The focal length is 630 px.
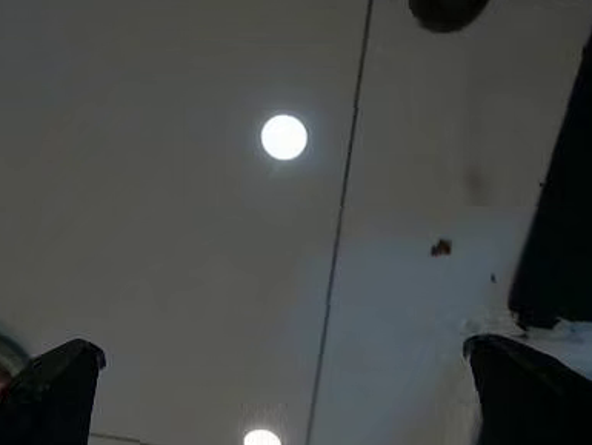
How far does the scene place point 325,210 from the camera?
0.657 metres

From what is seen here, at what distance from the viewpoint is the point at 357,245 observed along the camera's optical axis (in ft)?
2.203

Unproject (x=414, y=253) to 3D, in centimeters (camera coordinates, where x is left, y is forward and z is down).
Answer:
(-12.4, 67.3, 3.4)

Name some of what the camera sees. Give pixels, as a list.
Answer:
- tiled floor [177, 187]

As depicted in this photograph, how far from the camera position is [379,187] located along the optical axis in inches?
25.52

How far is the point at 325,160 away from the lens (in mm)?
639

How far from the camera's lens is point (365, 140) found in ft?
2.075

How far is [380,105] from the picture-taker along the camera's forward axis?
0.621 m

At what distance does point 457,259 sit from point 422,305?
0.064 metres

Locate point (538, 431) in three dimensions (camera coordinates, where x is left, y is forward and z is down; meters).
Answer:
(-0.034, 0.088, 0.029)

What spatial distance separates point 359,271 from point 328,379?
146 millimetres

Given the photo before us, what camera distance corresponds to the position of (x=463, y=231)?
66.2 centimetres

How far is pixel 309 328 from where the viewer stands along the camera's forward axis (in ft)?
2.327
